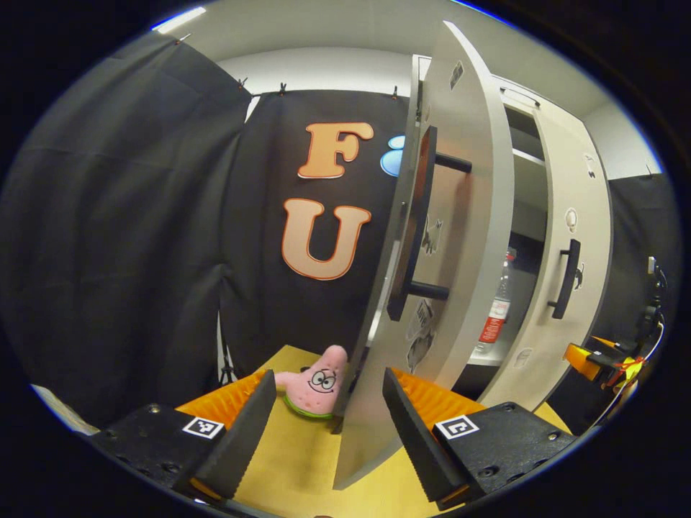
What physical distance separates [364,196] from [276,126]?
521mm

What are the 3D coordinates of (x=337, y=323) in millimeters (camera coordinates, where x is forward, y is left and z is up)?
(710, 23, -234)

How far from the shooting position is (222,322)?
0.69m

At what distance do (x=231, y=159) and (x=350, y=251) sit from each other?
57.3 cm

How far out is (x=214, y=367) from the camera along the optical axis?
68.6cm

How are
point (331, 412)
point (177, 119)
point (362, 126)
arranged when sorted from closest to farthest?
1. point (331, 412)
2. point (177, 119)
3. point (362, 126)

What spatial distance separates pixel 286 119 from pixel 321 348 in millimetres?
1010

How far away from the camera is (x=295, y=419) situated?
381 millimetres

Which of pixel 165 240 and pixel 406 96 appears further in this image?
pixel 406 96

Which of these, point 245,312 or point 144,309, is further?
point 245,312

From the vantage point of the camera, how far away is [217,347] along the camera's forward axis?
0.70 meters

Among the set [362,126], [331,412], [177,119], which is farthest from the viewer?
[362,126]

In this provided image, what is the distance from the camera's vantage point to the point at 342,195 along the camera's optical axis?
0.69m

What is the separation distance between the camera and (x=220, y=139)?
63.4 centimetres

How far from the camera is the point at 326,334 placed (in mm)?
720

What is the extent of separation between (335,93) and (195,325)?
1.15 meters

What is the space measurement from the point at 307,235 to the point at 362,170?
0.975 ft

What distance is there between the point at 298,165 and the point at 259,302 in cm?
55.9

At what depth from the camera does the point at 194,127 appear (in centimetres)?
52.0

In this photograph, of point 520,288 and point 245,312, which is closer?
point 520,288

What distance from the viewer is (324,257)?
0.71 metres

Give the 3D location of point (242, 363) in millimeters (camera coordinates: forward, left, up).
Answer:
(758, 400, -471)

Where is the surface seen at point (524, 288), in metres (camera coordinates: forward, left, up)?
(0.534, -0.539, -0.098)
